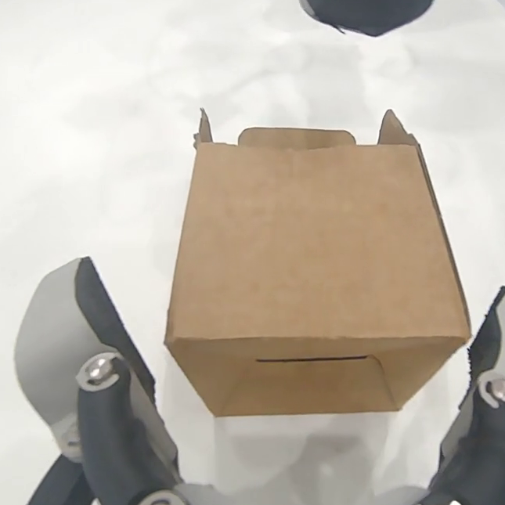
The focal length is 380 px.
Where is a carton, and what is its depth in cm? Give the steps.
Location: (310, 251)
Endpoints: (174, 273), (454, 260)
Size in the image = sqrt((454 - 174)**2 + (273 - 260)**2) = 280 px
True size ~ 7.9 cm
Distance from the camera = focal length * true size / size in the image = 380 * 7.9 / 280 = 10.7 cm
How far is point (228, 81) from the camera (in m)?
0.306
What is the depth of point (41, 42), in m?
0.340
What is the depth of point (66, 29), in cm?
35.5
